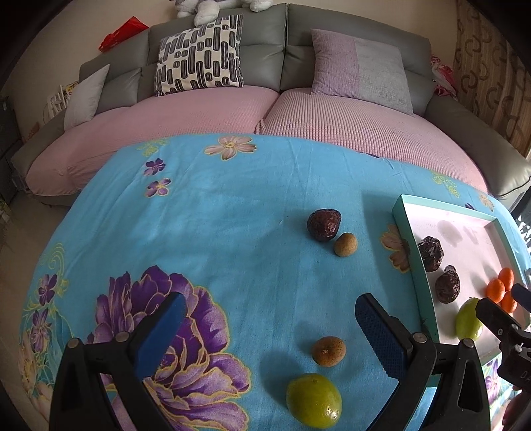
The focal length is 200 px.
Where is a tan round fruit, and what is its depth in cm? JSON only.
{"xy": [345, 246], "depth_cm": 19.0}
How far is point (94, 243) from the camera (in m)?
0.194
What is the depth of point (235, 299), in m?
0.170
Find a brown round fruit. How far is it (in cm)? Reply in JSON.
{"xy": [329, 350], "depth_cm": 12.8}
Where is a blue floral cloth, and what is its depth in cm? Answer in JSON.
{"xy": [203, 217], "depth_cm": 22.6}
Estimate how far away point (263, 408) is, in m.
0.114
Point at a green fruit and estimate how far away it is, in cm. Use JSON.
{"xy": [312, 397], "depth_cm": 10.0}
